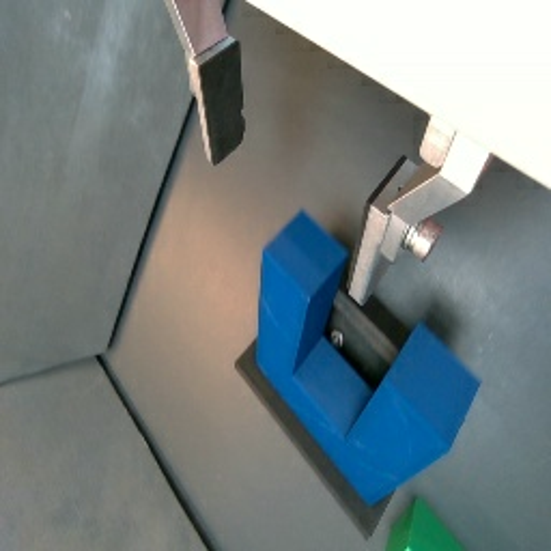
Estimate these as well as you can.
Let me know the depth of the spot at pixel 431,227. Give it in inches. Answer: The spot at pixel 431,227 sits about 4.5 in away.
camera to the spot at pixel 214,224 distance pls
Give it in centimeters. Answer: I'd say 29.3 cm.
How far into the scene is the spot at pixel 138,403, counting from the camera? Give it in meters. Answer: Around 0.354 m.
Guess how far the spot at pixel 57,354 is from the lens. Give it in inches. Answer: About 14.1 in from the camera.
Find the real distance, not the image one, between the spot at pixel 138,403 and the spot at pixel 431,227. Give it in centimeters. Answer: My estimate is 32.9 cm.
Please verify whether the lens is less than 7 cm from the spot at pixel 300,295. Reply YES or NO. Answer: NO
